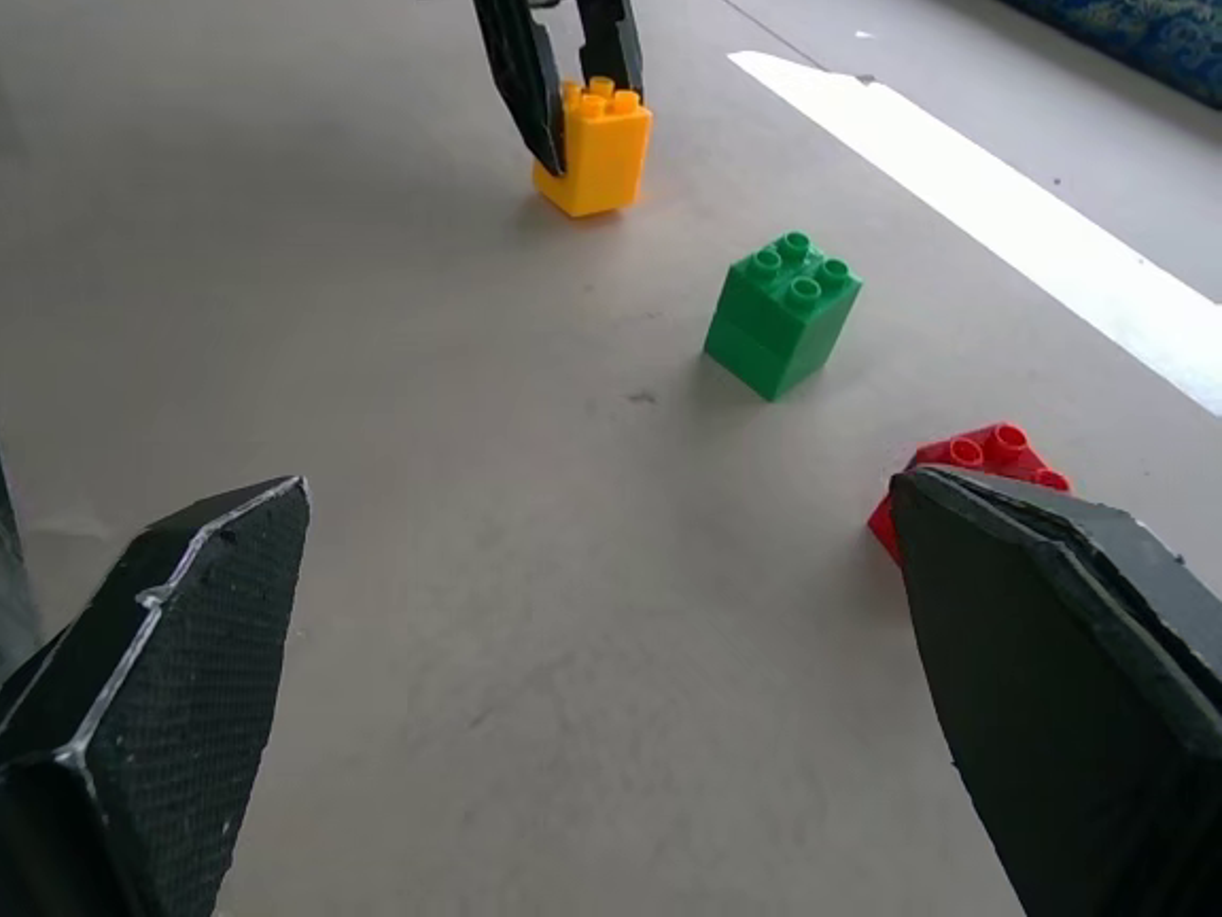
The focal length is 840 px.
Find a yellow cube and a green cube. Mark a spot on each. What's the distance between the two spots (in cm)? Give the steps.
Yellow cube: at (590, 141), depth ≈ 29.7 cm
Green cube: at (781, 315), depth ≈ 25.1 cm
Difference across the image ≈ 8.6 cm
Depth difference = 29.7 - 25.1 = 4.6 cm
Total distance = √(difference across the image² + depth difference²) = √(8.6² + 4.6²) = 9.8 cm
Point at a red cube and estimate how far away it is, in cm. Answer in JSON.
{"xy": [1002, 451], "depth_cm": 20.9}
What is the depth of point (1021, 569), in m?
0.072
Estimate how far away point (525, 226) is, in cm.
31.5
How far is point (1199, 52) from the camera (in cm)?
43.9
